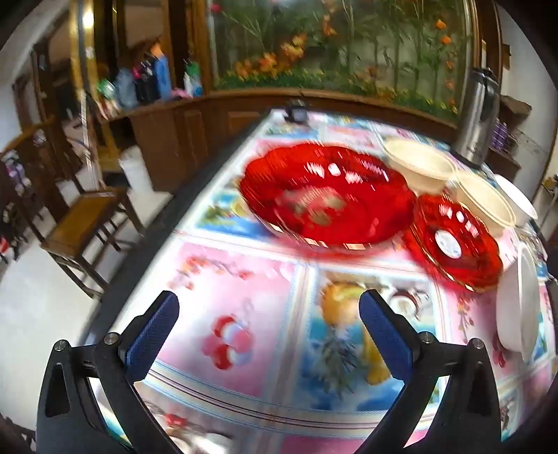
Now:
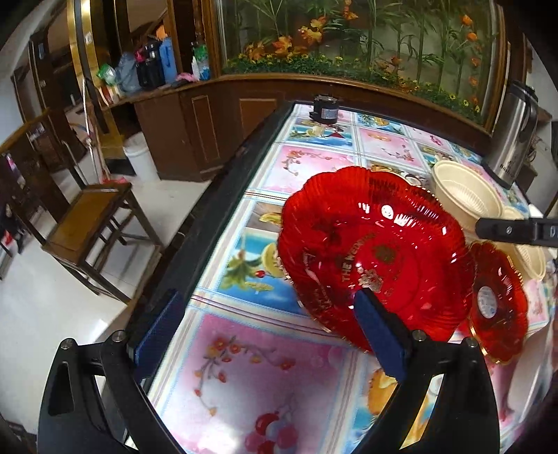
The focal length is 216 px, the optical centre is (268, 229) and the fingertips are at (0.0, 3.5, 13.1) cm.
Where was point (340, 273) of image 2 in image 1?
[294, 213]
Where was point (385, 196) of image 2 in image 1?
[332, 160]
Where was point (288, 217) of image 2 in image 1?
[249, 171]
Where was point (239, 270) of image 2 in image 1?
[213, 214]
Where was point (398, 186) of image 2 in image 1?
[346, 153]
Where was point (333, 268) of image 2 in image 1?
[288, 210]
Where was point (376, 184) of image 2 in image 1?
[326, 153]
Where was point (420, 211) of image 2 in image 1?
[364, 168]
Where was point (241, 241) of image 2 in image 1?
[216, 196]
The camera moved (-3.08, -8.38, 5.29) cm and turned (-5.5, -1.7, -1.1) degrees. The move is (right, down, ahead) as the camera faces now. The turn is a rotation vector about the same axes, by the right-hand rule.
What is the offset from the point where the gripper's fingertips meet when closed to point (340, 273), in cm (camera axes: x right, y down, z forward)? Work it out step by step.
Same point in image 1: (294, 213)
Lens distortion: small
Corrected for the turn = (294, 213) rotated by (5.5, 1.7, 1.1) degrees = (301, 192)
Shift in y = 192 − 273 = -81 px
Pixels from centre = 192 − 229 = -37 px
Depth = (focal length × move down − pixels from centre × move ahead) / shift = (216 × (-8.38) − (-37) × 5.29) / (-81) = (-1810.08 − (-195.73)) / (-81) = -1614.35 / (-81) = 19.9 cm
Right of the camera ≈ 7.0 cm
Down from the camera ≈ 4.3 cm
From the fingertips = (right, down, depth) − fingertips = (7.0, 4.3, 19.9) − (0.0, 3.5, 13.1) = (7.0, 0.8, 6.8) cm
Between the fingers? no
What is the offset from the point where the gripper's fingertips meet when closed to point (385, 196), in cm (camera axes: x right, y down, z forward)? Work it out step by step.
Same point in image 1: (332, 160)
Lens distortion: large, but it has little effect on this depth
Corrected for the turn = (332, 160) rotated by (5.5, 1.7, 1.1) degrees = (343, 137)
Shift in y = 137 − 196 = -59 px
Pixels from centre = 137 − 229 = -92 px
Depth = (focal length × move down − pixels from centre × move ahead) / shift = (216 × (-8.38) − (-92) × 5.29) / (-59) = (-1810.08 − (-486.68)) / (-59) = -1323.4 / (-59) = 22.4 cm
Right of the camera ≈ 13.7 cm
Down from the camera ≈ -3.8 cm
From the fingertips = (right, down, depth) − fingertips = (13.7, -3.8, 22.4) − (0.0, 3.5, 13.1) = (13.7, -7.3, 9.3) cm
Between the fingers? no
